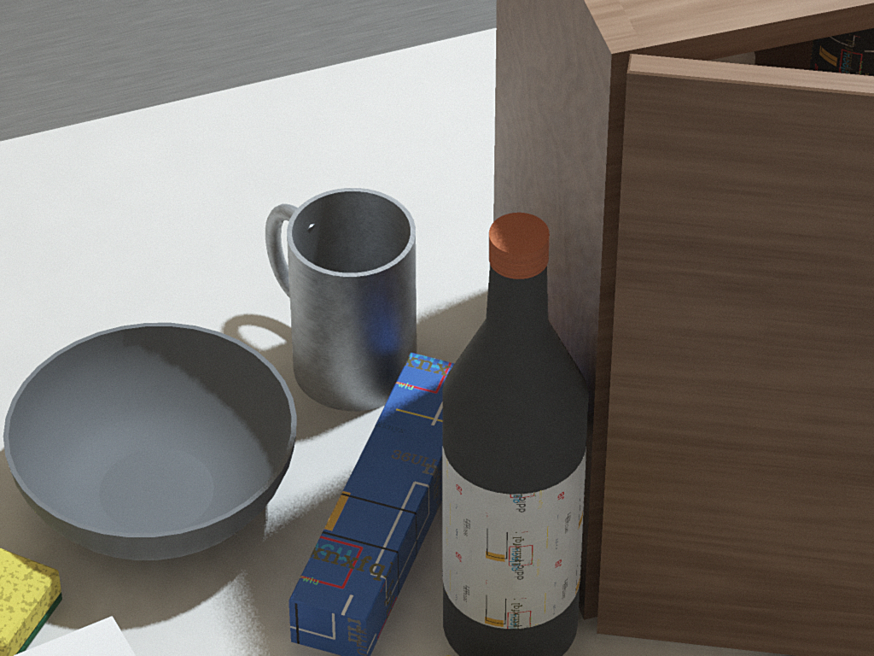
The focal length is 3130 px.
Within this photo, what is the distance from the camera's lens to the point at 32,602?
1.74 meters

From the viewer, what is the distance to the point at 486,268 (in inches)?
77.06

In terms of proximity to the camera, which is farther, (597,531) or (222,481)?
(222,481)

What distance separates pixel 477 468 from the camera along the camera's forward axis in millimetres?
1619

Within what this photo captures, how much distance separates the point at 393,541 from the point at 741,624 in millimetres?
199

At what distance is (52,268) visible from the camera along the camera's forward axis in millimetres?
1958

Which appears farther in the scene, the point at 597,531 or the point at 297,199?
the point at 297,199

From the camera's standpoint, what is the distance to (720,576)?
1.70 meters

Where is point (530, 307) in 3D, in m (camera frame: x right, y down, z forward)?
(0.047, -0.010, 1.561)

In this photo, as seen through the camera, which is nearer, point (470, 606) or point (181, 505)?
point (470, 606)

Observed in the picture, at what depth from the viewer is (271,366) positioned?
1.82 m

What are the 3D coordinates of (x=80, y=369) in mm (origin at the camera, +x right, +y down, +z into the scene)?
(-210, 24, 1839)

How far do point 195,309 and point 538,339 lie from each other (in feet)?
1.33

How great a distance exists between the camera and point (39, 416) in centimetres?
182.2

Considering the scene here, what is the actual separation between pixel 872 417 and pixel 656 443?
11.5 centimetres

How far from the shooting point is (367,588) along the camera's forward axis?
172.6cm

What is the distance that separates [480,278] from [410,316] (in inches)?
4.64
